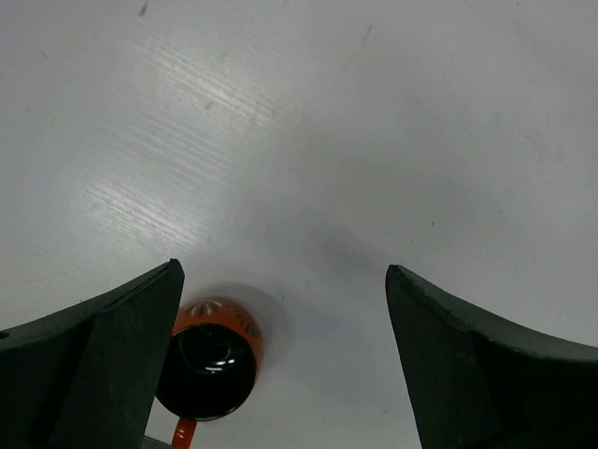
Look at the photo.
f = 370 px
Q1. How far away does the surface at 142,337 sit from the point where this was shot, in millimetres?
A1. approximately 112 millimetres

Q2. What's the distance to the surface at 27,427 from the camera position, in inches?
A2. approximately 2.7 inches

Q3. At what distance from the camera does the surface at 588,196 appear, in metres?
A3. approximately 0.327 metres

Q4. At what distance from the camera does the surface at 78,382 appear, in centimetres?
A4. approximately 8.0 centimetres

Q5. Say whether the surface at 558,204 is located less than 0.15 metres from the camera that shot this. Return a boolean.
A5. false

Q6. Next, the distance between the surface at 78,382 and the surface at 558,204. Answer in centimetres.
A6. approximately 37.8 centimetres

